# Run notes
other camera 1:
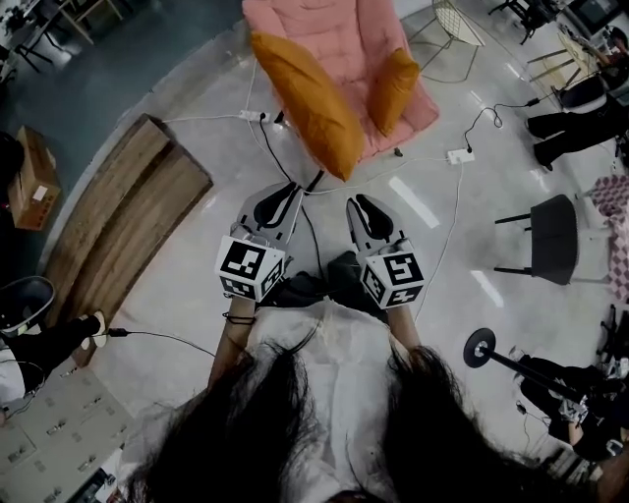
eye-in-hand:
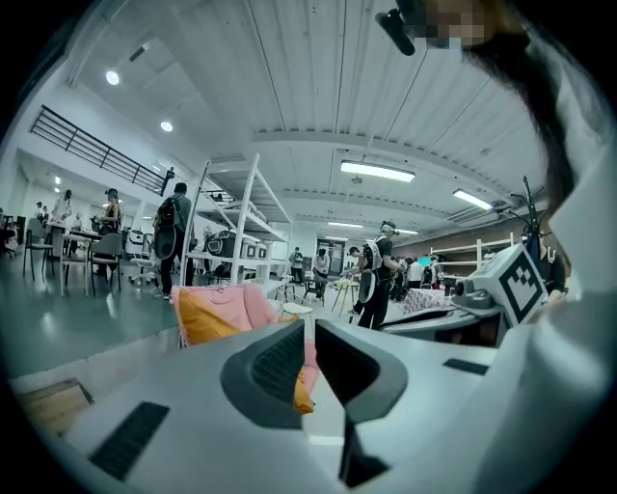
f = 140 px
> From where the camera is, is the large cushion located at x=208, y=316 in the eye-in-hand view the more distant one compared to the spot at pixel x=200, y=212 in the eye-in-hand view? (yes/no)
No.
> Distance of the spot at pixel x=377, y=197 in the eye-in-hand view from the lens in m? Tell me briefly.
Maybe 3.51 meters.
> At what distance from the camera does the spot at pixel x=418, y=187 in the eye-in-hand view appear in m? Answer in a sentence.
The camera is 2.66 meters from the spot at pixel x=418, y=187 in the eye-in-hand view.
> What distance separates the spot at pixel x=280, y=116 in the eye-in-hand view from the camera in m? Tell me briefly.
1.53 meters.
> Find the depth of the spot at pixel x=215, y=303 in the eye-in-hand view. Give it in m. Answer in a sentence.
The depth is 0.76 meters.
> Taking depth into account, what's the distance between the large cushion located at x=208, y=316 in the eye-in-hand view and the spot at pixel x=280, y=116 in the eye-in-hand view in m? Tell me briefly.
Around 2.30 meters, point to point.
